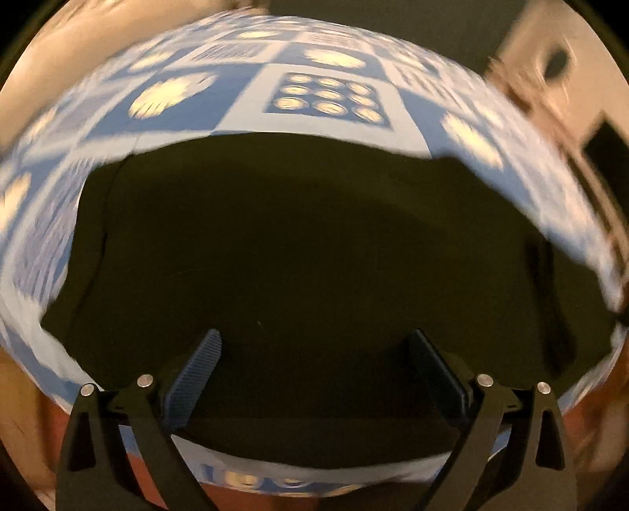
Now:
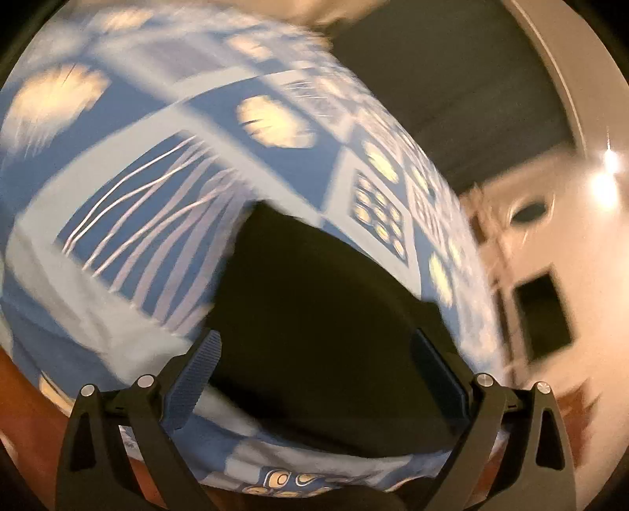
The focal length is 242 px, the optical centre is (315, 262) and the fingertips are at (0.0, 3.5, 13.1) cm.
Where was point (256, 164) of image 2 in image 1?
[136, 136]
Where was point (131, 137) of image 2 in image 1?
[43, 193]
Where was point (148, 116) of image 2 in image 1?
[53, 170]
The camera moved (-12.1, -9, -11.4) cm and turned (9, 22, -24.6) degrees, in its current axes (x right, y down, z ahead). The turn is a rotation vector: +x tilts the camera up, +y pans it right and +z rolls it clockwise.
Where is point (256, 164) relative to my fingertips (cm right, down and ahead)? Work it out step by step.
In image 1: (136, 136)
Lens distortion: too large to triangulate
Depth by eye ≈ 24.9 cm
Right of the camera ≈ -6.6 cm
Down from the camera ≈ -11.0 cm
From the fingertips = (right, down, depth) − fingertips = (-6.6, -11.0, 24.9) − (0.0, 3.5, 13.1) = (-6.6, -14.5, 11.8) cm
Would closing now pinch that exact spot? no
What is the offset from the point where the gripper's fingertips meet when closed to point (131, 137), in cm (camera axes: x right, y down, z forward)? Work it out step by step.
In image 1: (43, 193)
Lens distortion: too large to triangulate
Depth by eye ≈ 14.7 cm
Right of the camera ≈ -16.4 cm
Down from the camera ≈ -11.2 cm
From the fingertips = (right, down, depth) − fingertips = (-16.4, -11.2, 14.7) − (0.0, 3.5, 13.1) = (-16.4, -14.7, 1.6) cm
Would closing now pinch that exact spot? no
